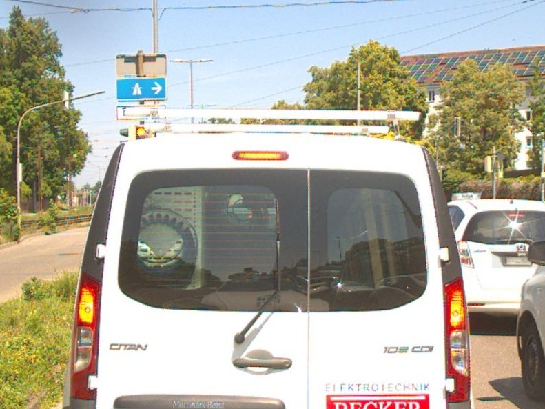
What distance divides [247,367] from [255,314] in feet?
0.66

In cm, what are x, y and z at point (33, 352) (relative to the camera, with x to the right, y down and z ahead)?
(-192, 113, 894)

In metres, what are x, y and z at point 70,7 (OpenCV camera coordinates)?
(-5.16, -4.77, 28.32)

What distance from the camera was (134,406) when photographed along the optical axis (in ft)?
14.4

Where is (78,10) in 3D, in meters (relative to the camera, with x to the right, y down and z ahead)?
(-5.08, -4.83, 29.02)

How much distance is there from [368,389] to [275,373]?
37cm

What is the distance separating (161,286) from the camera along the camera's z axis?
4.69 metres

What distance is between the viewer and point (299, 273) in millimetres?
4381

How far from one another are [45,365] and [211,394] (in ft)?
15.4

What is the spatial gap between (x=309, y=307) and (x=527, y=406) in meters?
4.47

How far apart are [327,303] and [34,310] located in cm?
905

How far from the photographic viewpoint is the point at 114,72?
26.1 metres

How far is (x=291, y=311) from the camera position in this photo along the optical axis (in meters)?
4.39

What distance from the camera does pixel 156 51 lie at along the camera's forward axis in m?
28.5

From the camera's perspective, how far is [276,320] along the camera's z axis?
14.4 feet

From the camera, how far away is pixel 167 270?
4.84m

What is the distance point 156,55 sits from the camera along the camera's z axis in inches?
1122

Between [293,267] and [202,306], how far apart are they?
393mm
